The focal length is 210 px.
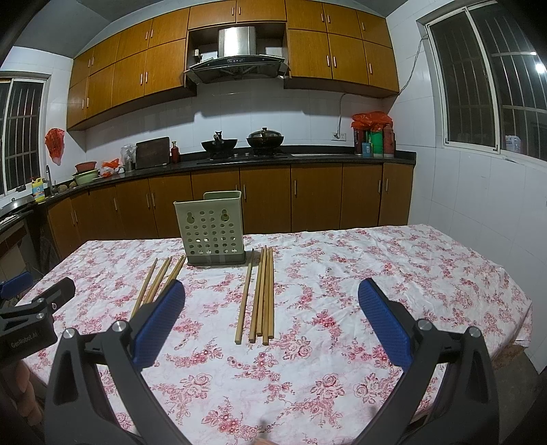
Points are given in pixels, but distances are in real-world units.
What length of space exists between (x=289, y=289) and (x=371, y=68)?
6.962ft

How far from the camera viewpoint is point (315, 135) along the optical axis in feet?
6.53

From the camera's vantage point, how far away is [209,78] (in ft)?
5.19

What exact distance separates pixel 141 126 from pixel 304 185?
6.096ft

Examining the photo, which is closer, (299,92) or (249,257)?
(249,257)

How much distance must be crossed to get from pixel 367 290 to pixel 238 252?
351 mm

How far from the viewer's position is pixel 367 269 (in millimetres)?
393

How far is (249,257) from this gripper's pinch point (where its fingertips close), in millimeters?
340

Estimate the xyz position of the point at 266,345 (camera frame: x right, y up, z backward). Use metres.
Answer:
(-0.007, -0.159, -0.239)

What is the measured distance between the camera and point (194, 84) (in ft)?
5.32

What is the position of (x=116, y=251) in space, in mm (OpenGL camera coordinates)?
(-448, -80, -481)

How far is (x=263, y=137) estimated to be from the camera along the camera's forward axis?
159.7 centimetres

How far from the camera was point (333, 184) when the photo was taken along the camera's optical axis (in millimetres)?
1594

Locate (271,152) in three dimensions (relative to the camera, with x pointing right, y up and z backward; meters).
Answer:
(-0.007, 0.604, -1.740)

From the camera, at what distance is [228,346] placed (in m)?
0.24

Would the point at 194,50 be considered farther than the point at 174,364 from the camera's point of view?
Yes

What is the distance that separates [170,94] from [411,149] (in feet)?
7.65

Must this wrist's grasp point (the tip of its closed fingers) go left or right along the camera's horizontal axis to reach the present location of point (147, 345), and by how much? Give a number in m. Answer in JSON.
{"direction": "left", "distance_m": 0.052}

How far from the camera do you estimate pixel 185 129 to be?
1.87 meters

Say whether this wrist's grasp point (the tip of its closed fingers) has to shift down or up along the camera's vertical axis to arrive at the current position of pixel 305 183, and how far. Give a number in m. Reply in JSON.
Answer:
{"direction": "up", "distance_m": 0.337}

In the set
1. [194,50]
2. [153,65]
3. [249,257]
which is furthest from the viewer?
[194,50]

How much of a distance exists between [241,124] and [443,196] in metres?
1.95

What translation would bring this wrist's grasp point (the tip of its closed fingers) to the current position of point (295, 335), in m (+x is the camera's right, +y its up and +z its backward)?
(0.030, -0.115, -0.124)

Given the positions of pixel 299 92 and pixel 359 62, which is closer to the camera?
pixel 359 62

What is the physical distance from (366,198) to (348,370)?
166.7cm

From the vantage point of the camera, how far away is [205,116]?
72.85 inches

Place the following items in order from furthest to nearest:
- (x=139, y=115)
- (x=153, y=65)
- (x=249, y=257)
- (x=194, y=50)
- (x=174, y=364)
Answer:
(x=139, y=115), (x=194, y=50), (x=153, y=65), (x=249, y=257), (x=174, y=364)
